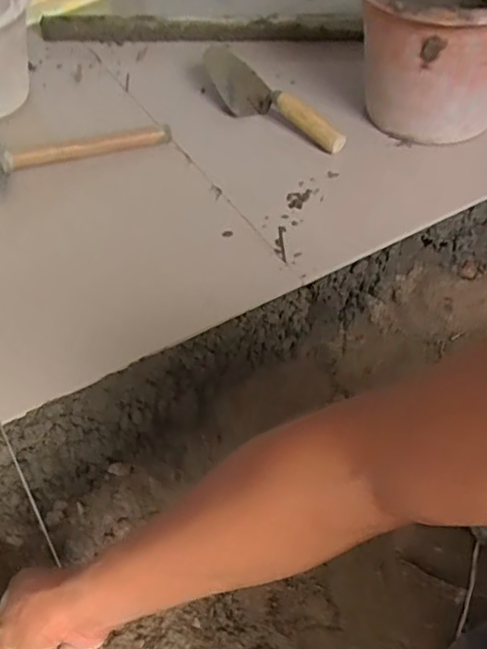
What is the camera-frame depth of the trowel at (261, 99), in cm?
87.2
